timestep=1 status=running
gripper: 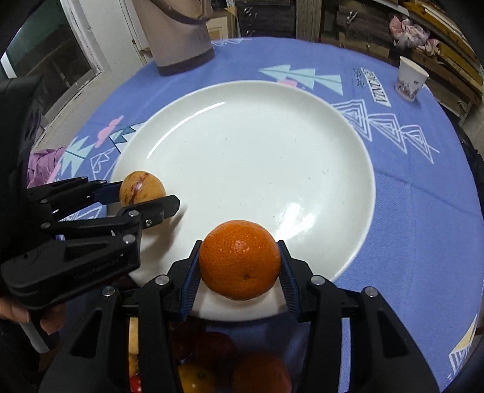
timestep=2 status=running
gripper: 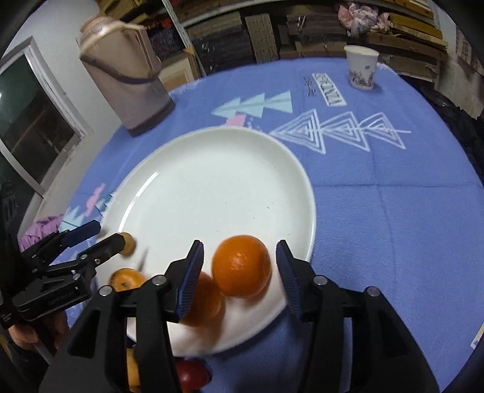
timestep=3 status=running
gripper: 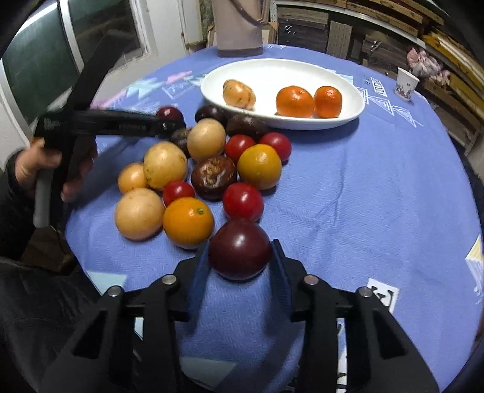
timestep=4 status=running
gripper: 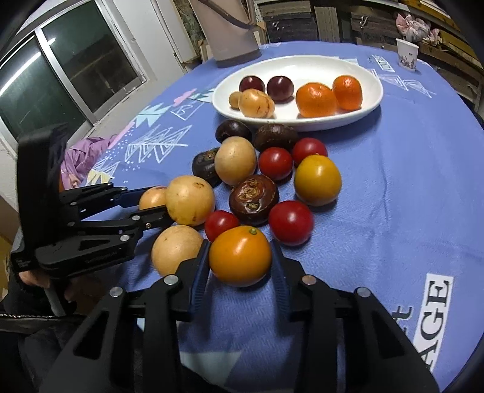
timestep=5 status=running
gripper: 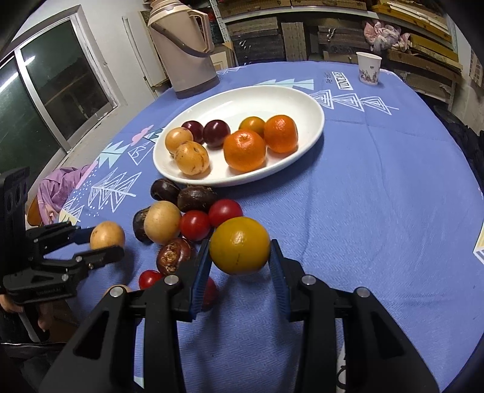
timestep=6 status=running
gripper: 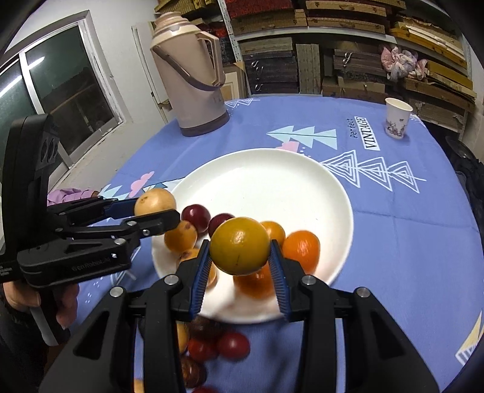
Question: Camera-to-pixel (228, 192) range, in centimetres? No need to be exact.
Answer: 29

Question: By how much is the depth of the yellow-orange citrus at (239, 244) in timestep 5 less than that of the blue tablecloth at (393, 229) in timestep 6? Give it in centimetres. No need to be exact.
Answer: 8

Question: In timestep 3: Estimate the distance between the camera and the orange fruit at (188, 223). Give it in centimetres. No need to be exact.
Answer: 12

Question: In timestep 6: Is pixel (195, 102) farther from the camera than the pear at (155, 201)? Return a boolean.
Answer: true

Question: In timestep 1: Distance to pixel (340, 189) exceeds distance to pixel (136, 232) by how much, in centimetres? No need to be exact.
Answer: 5

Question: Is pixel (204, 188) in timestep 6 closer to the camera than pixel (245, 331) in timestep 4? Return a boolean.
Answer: false

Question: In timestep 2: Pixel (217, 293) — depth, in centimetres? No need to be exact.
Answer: 12

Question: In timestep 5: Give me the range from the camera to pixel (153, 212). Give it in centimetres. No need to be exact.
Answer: 17

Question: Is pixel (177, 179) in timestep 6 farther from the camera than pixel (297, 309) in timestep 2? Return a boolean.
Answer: true

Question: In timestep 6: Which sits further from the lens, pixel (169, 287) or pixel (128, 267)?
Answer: pixel (128, 267)

